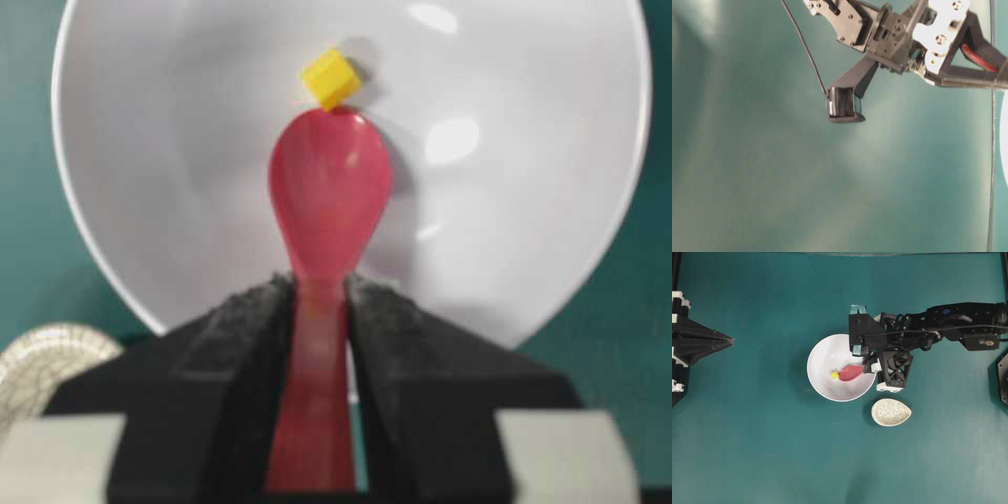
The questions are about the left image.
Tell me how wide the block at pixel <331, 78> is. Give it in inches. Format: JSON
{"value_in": 0.6}
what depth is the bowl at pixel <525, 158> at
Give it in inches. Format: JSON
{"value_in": 8.1}
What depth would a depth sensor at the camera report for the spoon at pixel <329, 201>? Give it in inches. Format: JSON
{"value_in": 7.7}
